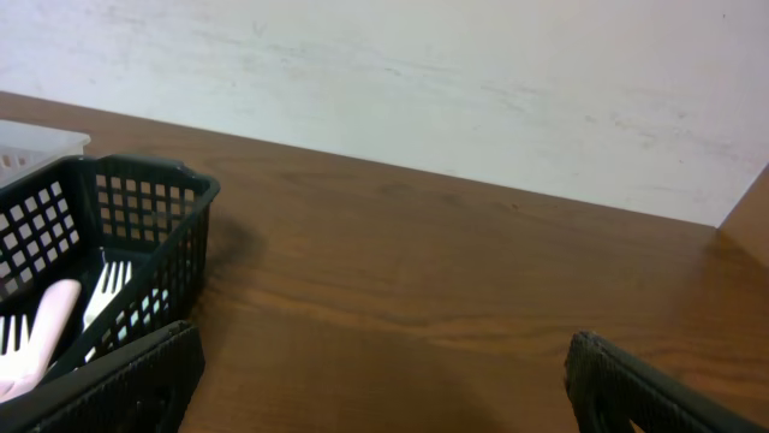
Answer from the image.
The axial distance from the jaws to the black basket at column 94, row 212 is 22.4 cm.
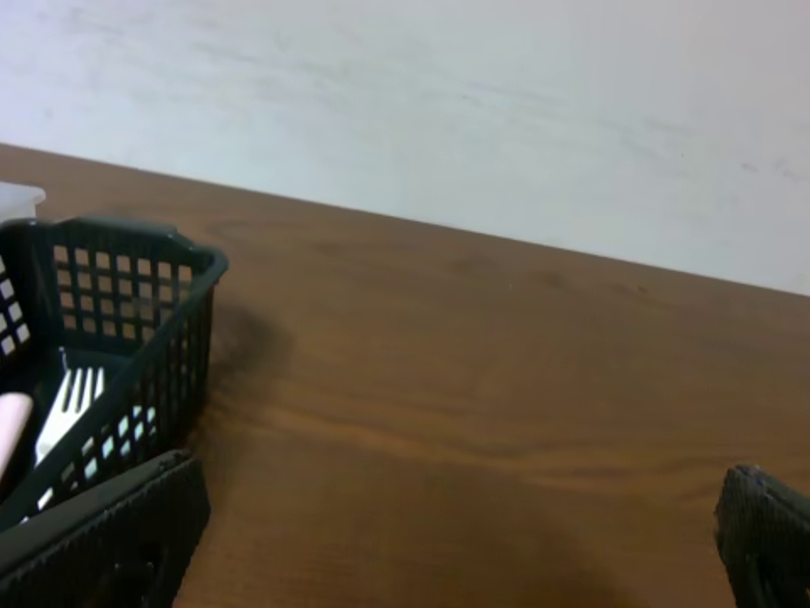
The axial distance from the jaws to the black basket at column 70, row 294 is 23.1 cm.
